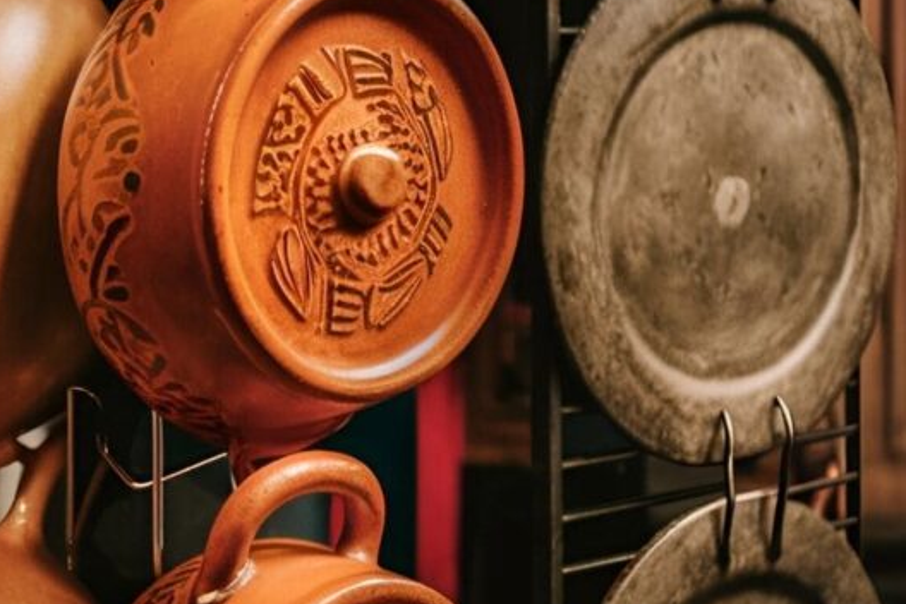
[request] The metal hook seen at (783, 481) — depth (centimeters)? Format: JSON
[reply] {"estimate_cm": 143}
[request] The metal hook seen at (783, 481) — real length (centimeters)? Format: JSON
[reply] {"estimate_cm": 8}
